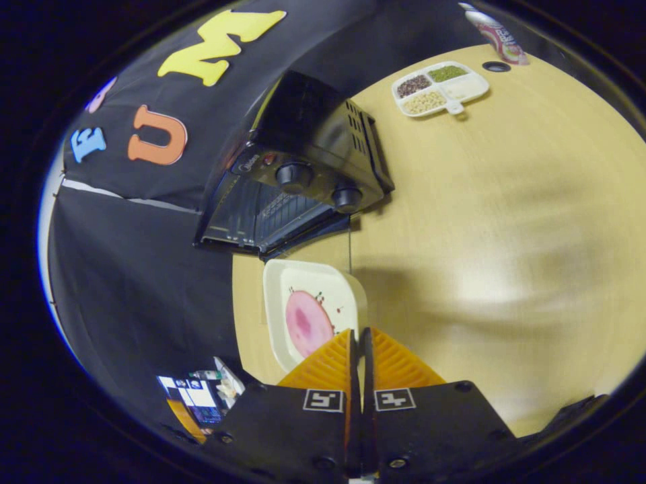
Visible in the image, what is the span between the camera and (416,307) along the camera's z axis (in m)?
0.228

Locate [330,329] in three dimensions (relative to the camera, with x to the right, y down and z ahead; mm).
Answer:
(4, 84, 170)

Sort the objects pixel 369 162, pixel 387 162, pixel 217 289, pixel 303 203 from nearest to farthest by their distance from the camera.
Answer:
pixel 369 162, pixel 387 162, pixel 303 203, pixel 217 289

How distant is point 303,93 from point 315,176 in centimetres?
14.7

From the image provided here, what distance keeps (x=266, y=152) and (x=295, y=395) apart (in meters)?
0.195

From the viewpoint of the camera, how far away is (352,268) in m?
0.317

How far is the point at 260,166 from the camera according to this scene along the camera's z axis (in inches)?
7.45

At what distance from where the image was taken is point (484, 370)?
0.141 metres

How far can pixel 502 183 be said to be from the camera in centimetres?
16.6

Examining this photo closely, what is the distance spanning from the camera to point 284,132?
0.589 ft

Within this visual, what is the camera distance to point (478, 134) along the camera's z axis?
189 millimetres

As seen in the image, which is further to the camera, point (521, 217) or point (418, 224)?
point (418, 224)

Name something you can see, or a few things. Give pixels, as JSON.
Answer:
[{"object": "pink food", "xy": [307, 323]}]

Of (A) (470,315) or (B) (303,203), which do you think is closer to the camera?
(A) (470,315)

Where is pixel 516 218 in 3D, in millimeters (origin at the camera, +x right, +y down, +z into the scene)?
(193, -30, 152)

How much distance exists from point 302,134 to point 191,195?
839 millimetres

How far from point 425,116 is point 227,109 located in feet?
1.843

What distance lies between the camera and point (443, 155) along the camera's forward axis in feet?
0.747
